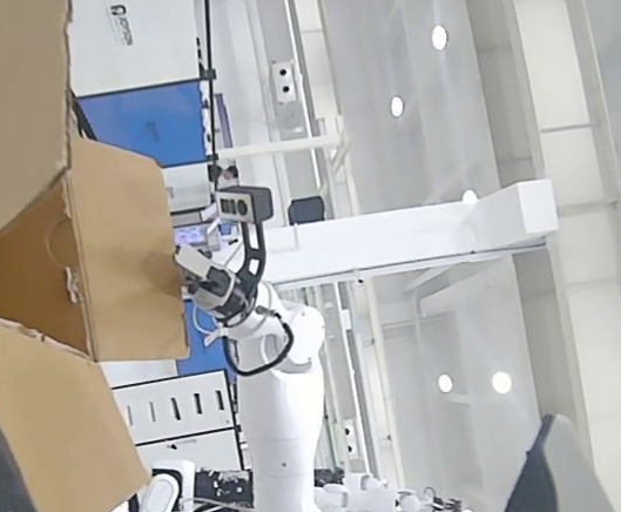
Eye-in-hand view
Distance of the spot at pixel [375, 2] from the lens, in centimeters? ~694.9 centimeters
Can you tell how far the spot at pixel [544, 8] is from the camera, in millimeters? ~5510 millimeters
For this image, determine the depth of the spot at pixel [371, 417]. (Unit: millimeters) ~6543 millimeters
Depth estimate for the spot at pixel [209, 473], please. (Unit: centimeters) ~238.1 centimeters
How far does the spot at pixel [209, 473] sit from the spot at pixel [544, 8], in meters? ~5.012 meters
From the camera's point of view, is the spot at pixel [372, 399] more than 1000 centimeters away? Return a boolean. False
